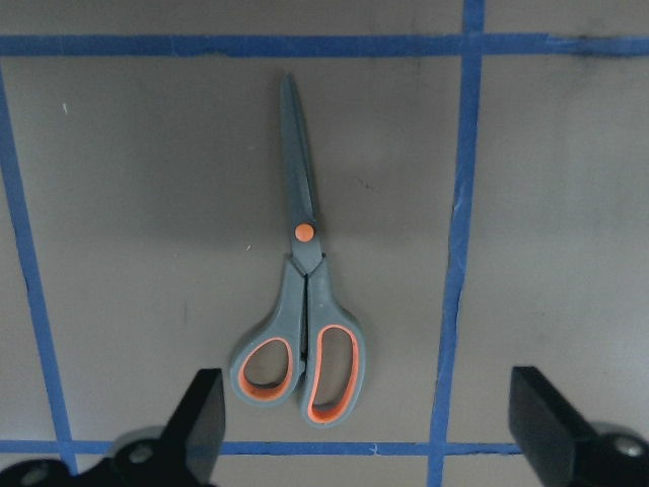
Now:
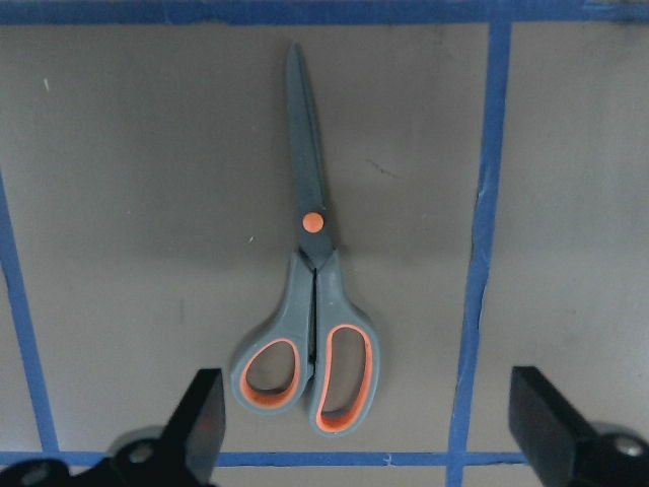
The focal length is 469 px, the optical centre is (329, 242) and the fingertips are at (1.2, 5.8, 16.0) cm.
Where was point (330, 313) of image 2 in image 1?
[320, 314]
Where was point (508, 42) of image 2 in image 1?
[479, 72]
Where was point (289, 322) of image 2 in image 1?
[283, 322]
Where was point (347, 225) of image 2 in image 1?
[335, 234]
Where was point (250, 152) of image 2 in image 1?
[248, 169]
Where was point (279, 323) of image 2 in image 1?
[273, 323]
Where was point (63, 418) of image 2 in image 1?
[76, 410]
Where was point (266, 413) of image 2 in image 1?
[262, 405]
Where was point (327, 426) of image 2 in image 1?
[317, 418]
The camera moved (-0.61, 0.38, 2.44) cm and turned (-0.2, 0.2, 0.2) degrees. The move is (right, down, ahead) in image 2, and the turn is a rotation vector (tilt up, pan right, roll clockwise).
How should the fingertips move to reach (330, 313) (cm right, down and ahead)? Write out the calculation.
Match in image 1: (320, 314)
Lens distortion: small
Corrected for the turn = (320, 314) rotated by (0.2, -0.2, -0.2) degrees = (319, 312)
Parallax in x = 319 − 330 = -11 px
Pixels from centre = 319 − 329 = -10 px
Depth = (focal length × move right − pixels from centre × move ahead) / parallax = (469 × (-0.61) − (-10) × 2.44) / (-11) = (-286.09 − (-24.4)) / (-11) = -261.69 / (-11) = 23.8 cm
Right of the camera = (x − centre x) × depth / focal length = (330 − 329) × 23.8 / 469 = 0.1 cm
Down from the camera = (y − centre y) × depth / focal length = (313 − 242) × 23.8 / 469 = 3.6 cm
From the fingertips = (right, down, depth) − fingertips = (0.1, 3.6, 23.8) − (1.2, 5.8, 16.0) = (-1.1, -2.2, 7.8) cm
Is that point where the fingertips would close? no
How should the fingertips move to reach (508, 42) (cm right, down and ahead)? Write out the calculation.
Match in image 1: (479, 72)
Lens distortion: small
Corrected for the turn = (479, 72) rotated by (0.2, -0.2, -0.2) degrees = (477, 70)
Parallax in x = 477 − 508 = -31 px
Pixels from centre = 477 − 329 = 148 px
Depth = (focal length × move right − pixels from centre × move ahead) / parallax = (469 × (-0.61) − 148 × 2.44) / (-31) = (-286.09 − 361.12) / (-31) = -647.21 / (-31) = 20.9 cm
Right of the camera = (x − centre x) × depth / focal length = (508 − 329) × 20.9 / 469 = 8.0 cm
Down from the camera = (y − centre y) × depth / focal length = (42 − 242) × 20.9 / 469 = -8.9 cm
From the fingertips = (right, down, depth) − fingertips = (8.0, -8.9, 20.9) − (1.2, 5.8, 16.0) = (6.8, -14.7, 4.9) cm
Is that point where the fingertips would close? no
